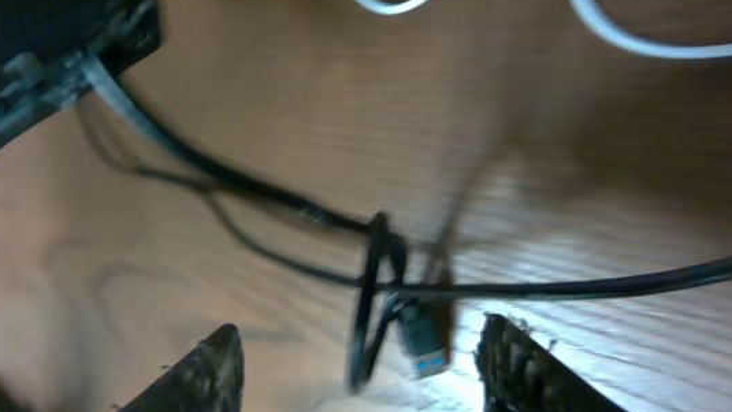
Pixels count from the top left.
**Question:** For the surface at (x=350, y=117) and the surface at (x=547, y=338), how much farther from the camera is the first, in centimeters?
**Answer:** 3.9

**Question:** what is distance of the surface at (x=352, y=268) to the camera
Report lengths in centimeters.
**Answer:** 19.2

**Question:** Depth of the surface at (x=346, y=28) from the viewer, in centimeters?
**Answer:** 18.7

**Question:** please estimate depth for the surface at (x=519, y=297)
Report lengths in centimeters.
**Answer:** 15.4

